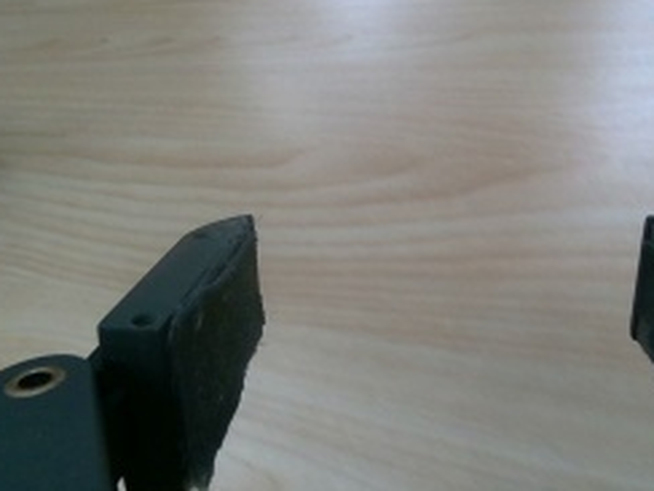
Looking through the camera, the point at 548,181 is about 8 inches away.
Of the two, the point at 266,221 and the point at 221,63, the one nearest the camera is the point at 266,221.
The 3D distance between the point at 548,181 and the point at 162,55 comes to 10 inches.
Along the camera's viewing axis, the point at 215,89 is 12 inches out.
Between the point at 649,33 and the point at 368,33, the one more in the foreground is the point at 649,33.
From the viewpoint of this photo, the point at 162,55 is 14 inches away.
